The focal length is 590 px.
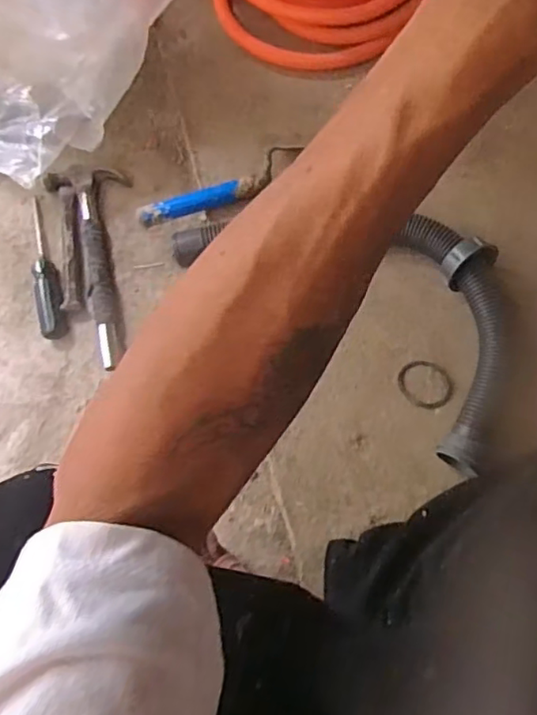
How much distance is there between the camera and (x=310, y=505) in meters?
0.637

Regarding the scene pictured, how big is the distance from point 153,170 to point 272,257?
2.307 feet

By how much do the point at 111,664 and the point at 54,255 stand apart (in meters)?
0.695

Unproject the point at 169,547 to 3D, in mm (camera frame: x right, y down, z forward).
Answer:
(-34, 68, 230)

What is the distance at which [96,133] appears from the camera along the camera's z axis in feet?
2.603

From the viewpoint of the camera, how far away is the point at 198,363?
0.686ft

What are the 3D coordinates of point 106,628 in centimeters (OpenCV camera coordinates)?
(-4.8, 8.3, 20.1)

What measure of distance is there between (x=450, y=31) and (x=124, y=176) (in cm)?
72.4

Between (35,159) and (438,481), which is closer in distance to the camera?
(438,481)

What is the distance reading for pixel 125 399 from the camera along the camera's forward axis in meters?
0.225

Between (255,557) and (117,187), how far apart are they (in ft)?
1.708

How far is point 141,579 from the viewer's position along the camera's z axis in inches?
8.43

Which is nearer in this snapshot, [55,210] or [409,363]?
[409,363]

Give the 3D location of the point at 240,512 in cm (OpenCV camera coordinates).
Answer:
(-2.6, 16.9, 68.1)

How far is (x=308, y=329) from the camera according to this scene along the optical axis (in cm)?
20.8

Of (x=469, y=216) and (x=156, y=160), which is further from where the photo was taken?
(x=156, y=160)

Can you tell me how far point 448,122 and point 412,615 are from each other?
0.476 m

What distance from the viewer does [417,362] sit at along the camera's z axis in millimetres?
658

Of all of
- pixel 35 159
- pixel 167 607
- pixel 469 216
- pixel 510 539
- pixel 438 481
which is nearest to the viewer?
pixel 167 607

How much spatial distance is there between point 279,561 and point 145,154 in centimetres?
56.5

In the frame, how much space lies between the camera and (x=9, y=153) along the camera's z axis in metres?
0.770

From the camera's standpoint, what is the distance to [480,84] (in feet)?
0.551

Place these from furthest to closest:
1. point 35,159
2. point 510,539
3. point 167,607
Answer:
1. point 35,159
2. point 510,539
3. point 167,607
